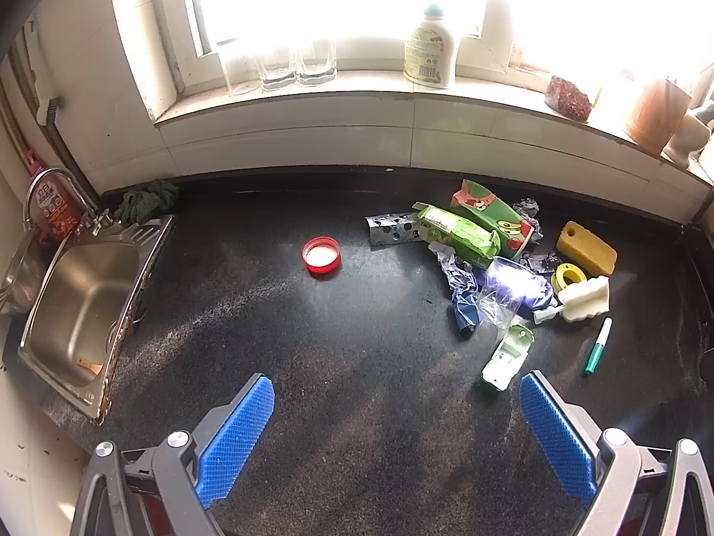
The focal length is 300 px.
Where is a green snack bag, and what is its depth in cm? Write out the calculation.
Pixel: (475, 244)
Endpoints: (417, 217), (496, 254)
Span in pixels = √((496 − 417)² + (254 − 217)²) = 87 px
Real span ≈ 11.3 cm
Distance = focal length × real span ÷ span in pixels = 300 × 11.3 ÷ 87 = 39.0 cm
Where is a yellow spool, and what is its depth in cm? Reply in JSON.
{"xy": [566, 275], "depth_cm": 39.4}
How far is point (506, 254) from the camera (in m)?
0.41
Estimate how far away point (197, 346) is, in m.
0.34
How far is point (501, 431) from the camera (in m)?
0.30
